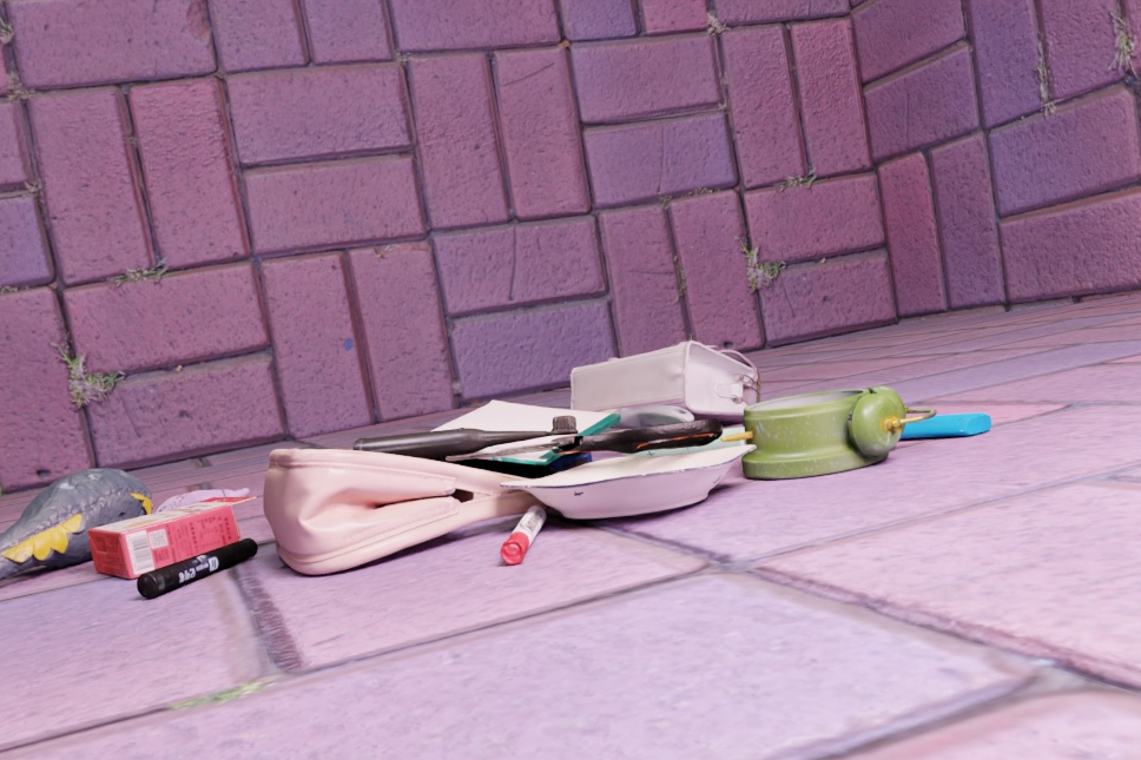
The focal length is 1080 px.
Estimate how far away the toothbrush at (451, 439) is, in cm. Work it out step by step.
Edges: (352, 449), (575, 424)
True span across the view: about 19.9 cm
Span in the image = sqrt((575 - 352)^2 + (449 - 424)^2) = 224 px
Depth = focal length * true span / span in the image = 1080 * 19.9 / 224 = 95.9 cm
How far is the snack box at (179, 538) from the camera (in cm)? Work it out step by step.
Edges: (89, 540), (251, 498)
True span across the view: about 15.5 cm
Span in the image = sqrt((251 - 89)^2 + (540 - 498)^2) = 167 px
Depth = focal length * true span / span in the image = 1080 * 15.5 / 167 = 100.2 cm
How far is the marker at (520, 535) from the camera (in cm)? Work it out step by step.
Edges: (539, 505), (505, 565)
True span across the view: about 4.8 cm
Span in the image = sqrt((539 - 505)^2 + (565 - 505)^2) = 69 px
Depth = focal length * true span / span in the image = 1080 * 4.8 / 69 = 75.1 cm
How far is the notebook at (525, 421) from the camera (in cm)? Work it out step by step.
Edges: (434, 429), (616, 418)
True span across the view: about 18.0 cm
Span in the image = sqrt((616 - 434)^2 + (429 - 418)^2) = 182 px
Depth = focal length * true span / span in the image = 1080 * 18.0 / 182 = 106.8 cm
